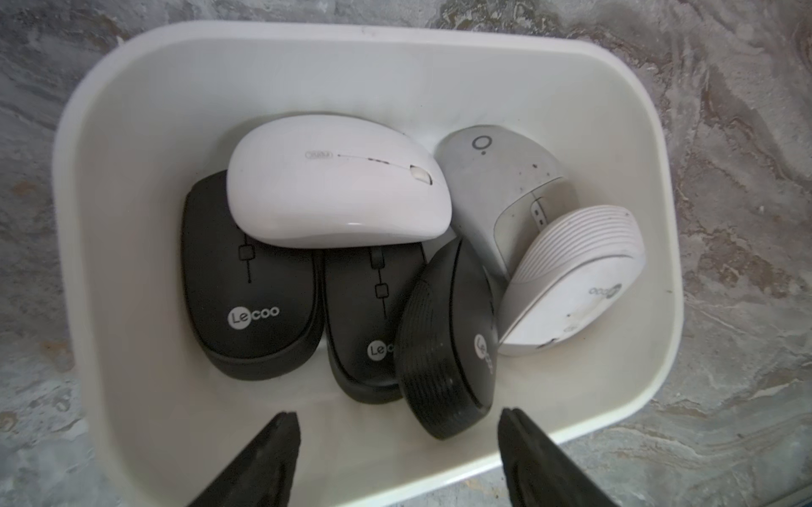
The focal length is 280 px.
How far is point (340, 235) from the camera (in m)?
0.123
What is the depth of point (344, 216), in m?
0.121
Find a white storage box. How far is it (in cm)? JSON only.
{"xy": [352, 75], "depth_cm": 11.6}
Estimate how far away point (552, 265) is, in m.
0.132
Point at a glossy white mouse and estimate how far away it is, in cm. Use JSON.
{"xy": [338, 184], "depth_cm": 12.2}
